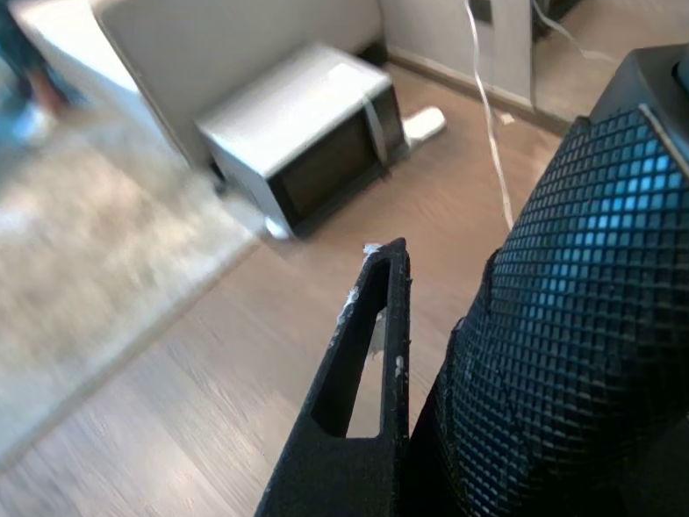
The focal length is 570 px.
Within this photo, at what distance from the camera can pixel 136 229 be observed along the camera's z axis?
6.075ft

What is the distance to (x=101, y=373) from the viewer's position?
5.048ft

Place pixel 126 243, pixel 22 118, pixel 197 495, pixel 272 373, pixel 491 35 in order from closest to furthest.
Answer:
pixel 197 495, pixel 272 373, pixel 491 35, pixel 126 243, pixel 22 118

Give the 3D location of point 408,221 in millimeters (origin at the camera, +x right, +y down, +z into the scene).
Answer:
(184, -105, 1585)

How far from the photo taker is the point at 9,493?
1384 millimetres

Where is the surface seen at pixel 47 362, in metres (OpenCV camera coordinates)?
(-0.789, 0.283, 1.603)

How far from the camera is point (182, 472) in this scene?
1.309 meters

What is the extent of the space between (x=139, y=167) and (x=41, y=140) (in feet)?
1.641

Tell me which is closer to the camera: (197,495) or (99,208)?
(197,495)

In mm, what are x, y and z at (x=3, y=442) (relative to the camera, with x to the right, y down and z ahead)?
(-836, 458, 1476)

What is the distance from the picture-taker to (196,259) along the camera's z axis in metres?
1.711

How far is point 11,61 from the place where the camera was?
2.054 metres

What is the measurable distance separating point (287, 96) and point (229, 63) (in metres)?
0.178

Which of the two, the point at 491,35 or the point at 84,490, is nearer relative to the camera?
the point at 84,490

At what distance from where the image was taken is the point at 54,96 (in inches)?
86.31

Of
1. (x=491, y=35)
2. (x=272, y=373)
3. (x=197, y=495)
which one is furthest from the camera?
(x=491, y=35)

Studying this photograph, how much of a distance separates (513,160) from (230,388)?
1.003m

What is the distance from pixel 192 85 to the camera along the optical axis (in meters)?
1.557

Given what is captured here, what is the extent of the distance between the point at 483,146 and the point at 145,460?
1250 millimetres

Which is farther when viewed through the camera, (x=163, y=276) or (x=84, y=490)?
(x=163, y=276)

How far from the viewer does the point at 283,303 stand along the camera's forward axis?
152.7 cm

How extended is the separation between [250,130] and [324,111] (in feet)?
0.659

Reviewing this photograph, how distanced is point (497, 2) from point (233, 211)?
97.5cm
